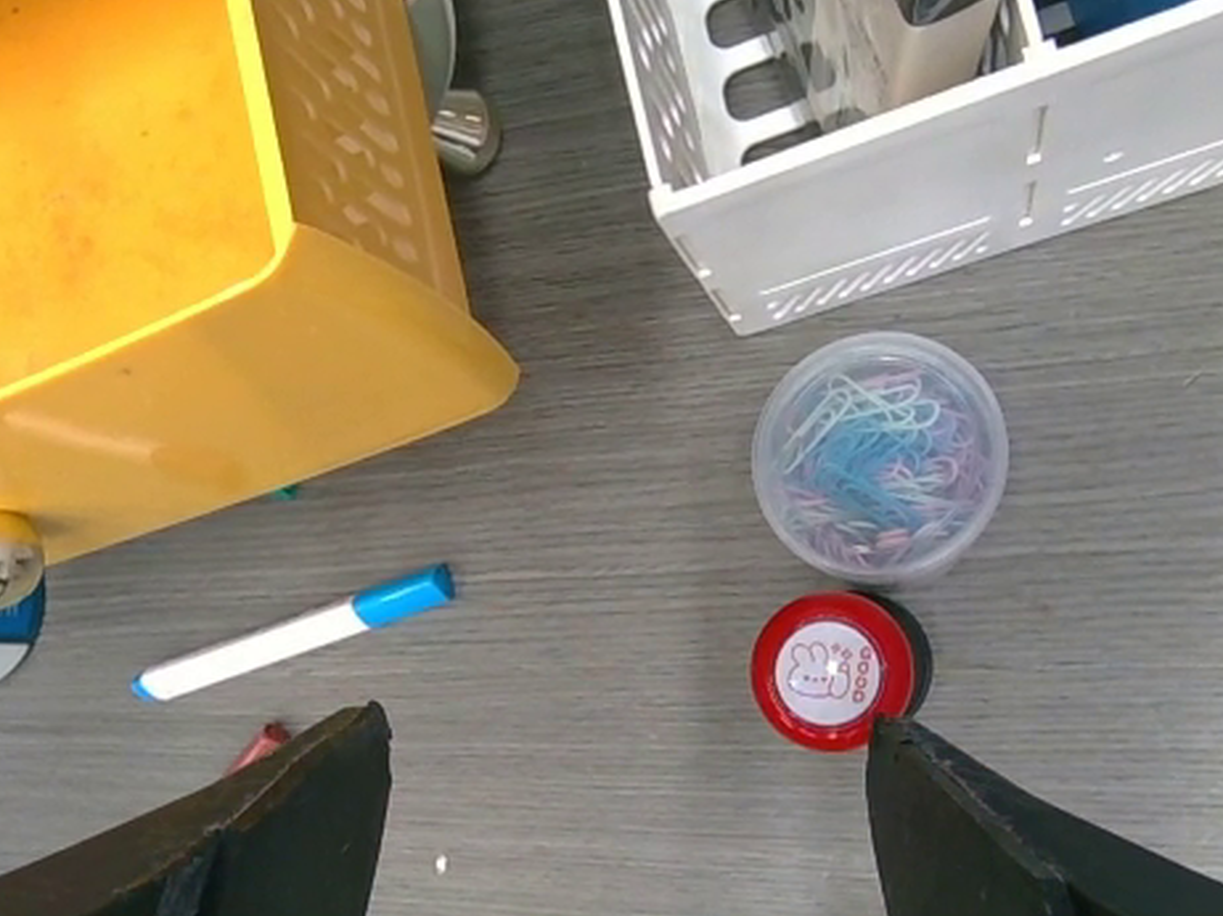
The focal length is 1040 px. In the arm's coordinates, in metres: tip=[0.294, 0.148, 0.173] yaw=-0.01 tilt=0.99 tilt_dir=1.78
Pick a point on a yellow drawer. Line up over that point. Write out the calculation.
Yellow drawer: pixel (125, 279)
Spot straight below the gripper: (752, 727)
Gap right in the picture ≈ -0.147 m
Gap up in the picture ≈ 0.108 m
Picture right, in the arm's axes = (cos(yaw), sin(yaw)) = (cos(-0.01), sin(-0.01)) = (1.000, -0.010)
Picture up, in the arm's axes = (-sin(yaw), cos(yaw)) = (0.010, 1.000)
Move = gap right × picture right + gap up × picture up = -0.147 × (1.000, -0.010) + 0.108 × (0.010, 1.000) = (-0.146, 0.109) m
Goal = tip + move = (0.294, 0.148) + (-0.146, 0.109) = (0.148, 0.257) m
Distance to move = √((-0.146)² + 0.109²) = 0.182 m
Lined up to begin with (within 0.02 m)? 0.182 ≥ 0.02, so no
